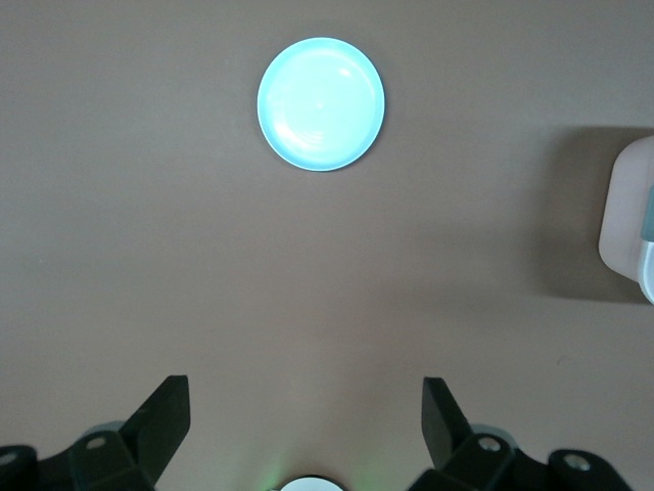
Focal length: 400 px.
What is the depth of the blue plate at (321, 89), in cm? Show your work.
True size ≈ 18.4 cm
Opposite edges: (321, 38), (321, 170)
Apparent size = 170 − 38 = 132 px
Distance from the camera = focal length × true size / apparent size = 400 × 18.4 / 132 = 55.8 cm
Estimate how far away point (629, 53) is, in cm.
54.4
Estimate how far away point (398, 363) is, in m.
0.65
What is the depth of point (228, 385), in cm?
68.6
